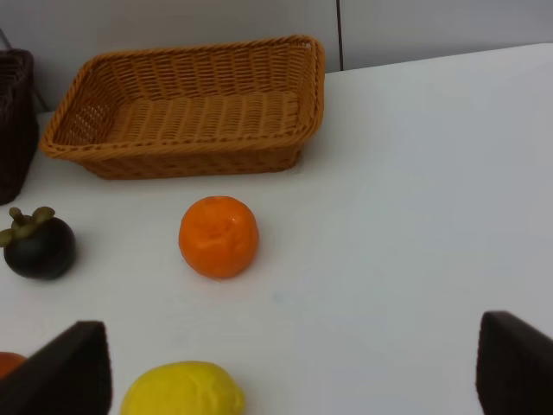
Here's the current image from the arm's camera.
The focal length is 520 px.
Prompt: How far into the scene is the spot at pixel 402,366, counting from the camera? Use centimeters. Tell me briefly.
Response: 39.9 cm or so.

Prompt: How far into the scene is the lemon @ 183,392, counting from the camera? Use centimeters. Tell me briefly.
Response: 34.4 cm or so.

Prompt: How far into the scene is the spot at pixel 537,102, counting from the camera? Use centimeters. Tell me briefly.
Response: 58.8 cm or so.

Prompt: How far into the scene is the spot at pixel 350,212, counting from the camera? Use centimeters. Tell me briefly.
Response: 51.0 cm or so.

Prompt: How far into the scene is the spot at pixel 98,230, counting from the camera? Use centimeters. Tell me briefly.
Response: 53.3 cm or so.

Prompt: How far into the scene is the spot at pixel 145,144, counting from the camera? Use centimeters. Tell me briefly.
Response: 51.5 cm or so.

